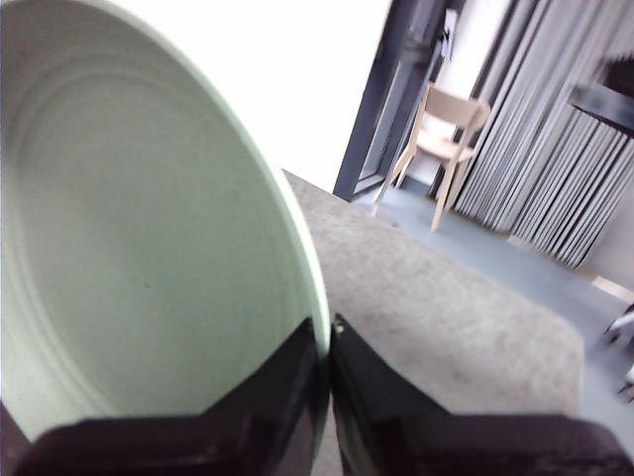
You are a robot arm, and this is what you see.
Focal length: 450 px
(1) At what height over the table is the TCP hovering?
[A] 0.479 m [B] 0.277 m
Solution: [B] 0.277 m
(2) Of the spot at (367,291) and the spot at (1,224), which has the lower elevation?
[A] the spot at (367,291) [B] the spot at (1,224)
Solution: [A] the spot at (367,291)
